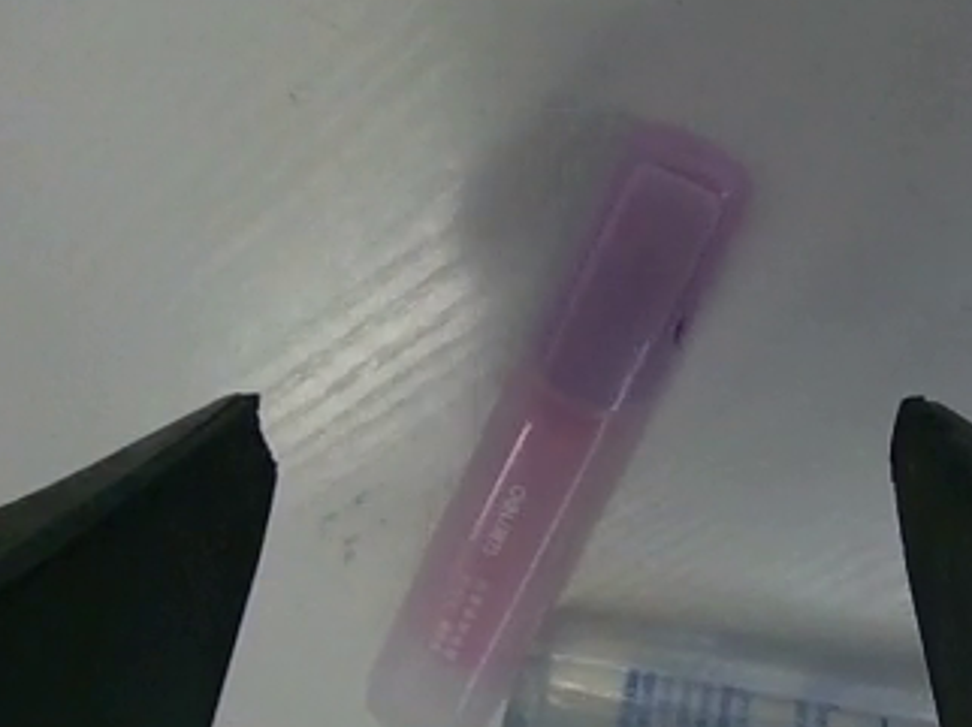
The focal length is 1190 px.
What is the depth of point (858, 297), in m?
0.195
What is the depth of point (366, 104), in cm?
19.7
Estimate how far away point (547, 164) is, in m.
0.196
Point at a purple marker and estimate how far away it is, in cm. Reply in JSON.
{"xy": [575, 408], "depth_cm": 20.4}
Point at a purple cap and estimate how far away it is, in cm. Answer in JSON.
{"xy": [674, 200], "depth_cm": 19.2}
